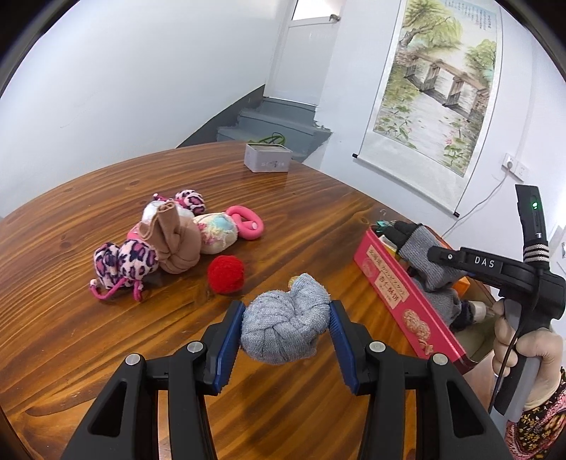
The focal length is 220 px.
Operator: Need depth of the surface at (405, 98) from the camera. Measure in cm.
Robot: Approximately 92.9 centimetres.
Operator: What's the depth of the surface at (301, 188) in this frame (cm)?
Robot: Approximately 49.7 centimetres.
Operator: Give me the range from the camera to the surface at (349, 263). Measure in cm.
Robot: Approximately 31.5 centimetres.
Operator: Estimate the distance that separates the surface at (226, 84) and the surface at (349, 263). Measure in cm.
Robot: Approximately 197.7 centimetres.
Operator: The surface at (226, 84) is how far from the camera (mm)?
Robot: Approximately 1477 millimetres.
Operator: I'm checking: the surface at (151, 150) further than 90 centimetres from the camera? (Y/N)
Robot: Y.
